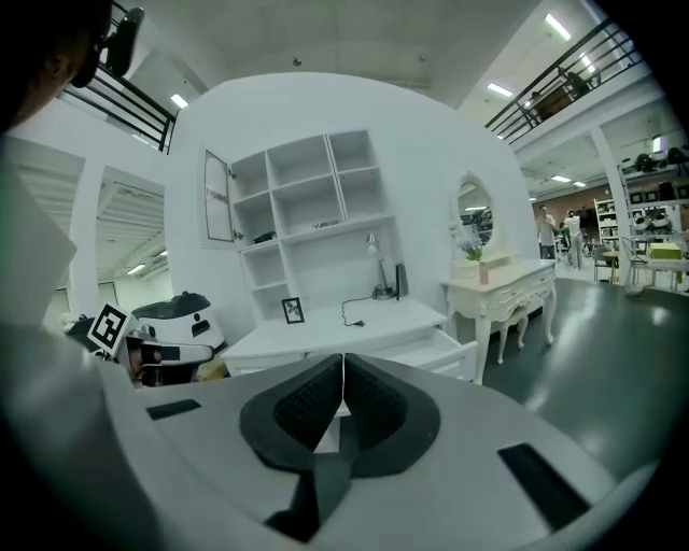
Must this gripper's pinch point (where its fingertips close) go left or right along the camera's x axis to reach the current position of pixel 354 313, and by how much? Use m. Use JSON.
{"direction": "right", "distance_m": 0.069}

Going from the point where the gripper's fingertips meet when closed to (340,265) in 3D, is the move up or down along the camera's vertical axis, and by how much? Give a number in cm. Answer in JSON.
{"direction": "up", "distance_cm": 12.5}

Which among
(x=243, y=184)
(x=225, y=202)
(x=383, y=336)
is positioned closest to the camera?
(x=383, y=336)

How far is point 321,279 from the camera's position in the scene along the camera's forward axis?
1173 mm

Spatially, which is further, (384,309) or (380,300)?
(380,300)

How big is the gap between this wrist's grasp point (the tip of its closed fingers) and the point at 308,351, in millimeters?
559

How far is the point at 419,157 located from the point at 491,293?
112.5 cm

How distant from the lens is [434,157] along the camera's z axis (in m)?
1.06

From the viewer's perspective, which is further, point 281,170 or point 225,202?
point 281,170

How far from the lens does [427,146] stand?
41.47 inches

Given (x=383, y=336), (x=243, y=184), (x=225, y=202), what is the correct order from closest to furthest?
(x=383, y=336) → (x=225, y=202) → (x=243, y=184)

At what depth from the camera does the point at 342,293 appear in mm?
1181

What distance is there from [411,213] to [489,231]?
0.84 m

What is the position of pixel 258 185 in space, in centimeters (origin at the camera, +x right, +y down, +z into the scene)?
(-65.7, -69.6, 108.2)

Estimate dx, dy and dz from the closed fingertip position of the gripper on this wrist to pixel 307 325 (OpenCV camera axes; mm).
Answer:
(-191, 221, 745)

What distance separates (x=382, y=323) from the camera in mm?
683

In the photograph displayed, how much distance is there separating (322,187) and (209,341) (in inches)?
51.55

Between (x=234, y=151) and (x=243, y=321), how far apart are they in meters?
1.46

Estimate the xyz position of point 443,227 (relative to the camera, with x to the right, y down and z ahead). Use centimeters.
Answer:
(78.4, -37.7, 113.8)

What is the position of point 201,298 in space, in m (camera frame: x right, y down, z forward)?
(-1.036, 0.171, 0.960)

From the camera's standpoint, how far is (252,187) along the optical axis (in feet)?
3.55

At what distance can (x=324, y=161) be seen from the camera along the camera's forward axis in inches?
42.29

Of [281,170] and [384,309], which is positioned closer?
[384,309]

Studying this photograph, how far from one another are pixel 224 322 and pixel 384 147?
6.479 ft

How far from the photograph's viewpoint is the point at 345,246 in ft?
3.77

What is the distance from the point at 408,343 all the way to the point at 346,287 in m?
0.63

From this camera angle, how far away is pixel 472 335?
4.039 ft
